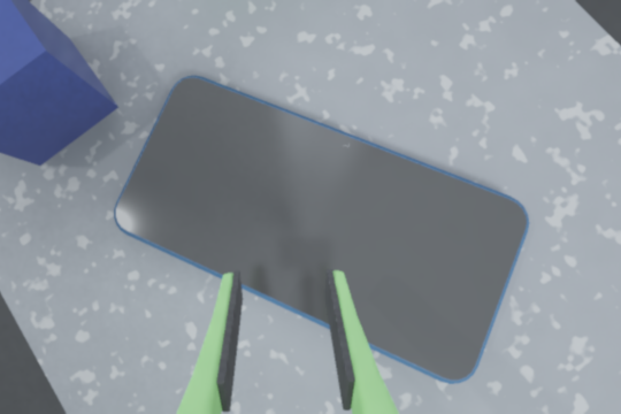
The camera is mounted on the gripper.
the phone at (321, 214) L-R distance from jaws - right 1.6 centimeters
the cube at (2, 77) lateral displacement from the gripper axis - left 9.4 centimeters
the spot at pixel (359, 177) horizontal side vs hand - right
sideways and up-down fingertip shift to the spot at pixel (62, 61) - left 8.0 centimeters, then up 5.9 centimeters
